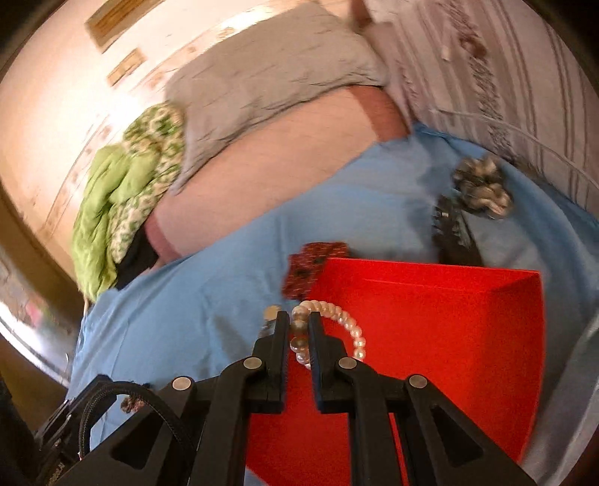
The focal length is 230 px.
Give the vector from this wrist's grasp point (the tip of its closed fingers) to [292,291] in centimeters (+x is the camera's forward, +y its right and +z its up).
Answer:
(16.6, -0.4, -1.0)

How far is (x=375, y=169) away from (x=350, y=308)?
1.043 ft

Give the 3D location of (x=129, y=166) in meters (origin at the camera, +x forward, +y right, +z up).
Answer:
(0.536, -0.515, 0.280)

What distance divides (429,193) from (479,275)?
0.613 feet

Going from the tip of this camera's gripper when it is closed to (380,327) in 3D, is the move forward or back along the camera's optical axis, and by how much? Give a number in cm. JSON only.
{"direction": "forward", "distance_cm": 7.7}

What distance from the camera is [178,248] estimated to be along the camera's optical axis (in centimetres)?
60.1

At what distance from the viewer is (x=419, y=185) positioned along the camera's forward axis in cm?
32.4

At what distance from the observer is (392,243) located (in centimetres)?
28.0

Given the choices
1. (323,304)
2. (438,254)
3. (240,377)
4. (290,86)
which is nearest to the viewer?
(240,377)

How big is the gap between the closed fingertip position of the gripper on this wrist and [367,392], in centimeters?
7.3

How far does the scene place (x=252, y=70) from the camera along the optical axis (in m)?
0.429

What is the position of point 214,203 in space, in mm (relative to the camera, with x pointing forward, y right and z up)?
(548, -204, 134)

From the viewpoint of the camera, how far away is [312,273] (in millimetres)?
280

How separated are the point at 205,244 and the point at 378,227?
46.3 centimetres

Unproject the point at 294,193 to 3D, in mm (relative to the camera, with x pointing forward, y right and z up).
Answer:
(539, -1, 153)

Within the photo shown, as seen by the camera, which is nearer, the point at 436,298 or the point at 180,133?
the point at 436,298

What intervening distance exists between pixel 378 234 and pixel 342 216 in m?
0.087

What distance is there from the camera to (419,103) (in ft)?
1.265

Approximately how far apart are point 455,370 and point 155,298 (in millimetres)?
623

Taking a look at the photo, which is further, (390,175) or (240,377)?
(390,175)

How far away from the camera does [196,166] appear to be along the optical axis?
51.2 cm

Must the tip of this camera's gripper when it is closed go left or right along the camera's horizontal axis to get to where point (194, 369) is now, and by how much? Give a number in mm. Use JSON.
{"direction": "left", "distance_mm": 150}

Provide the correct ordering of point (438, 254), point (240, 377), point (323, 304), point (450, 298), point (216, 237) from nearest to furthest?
point (240, 377) → point (323, 304) → point (450, 298) → point (438, 254) → point (216, 237)

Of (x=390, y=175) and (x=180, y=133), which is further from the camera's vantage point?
(x=180, y=133)

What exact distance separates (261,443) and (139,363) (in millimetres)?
348

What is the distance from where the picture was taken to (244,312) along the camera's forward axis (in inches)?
12.86

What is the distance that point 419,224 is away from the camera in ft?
0.901
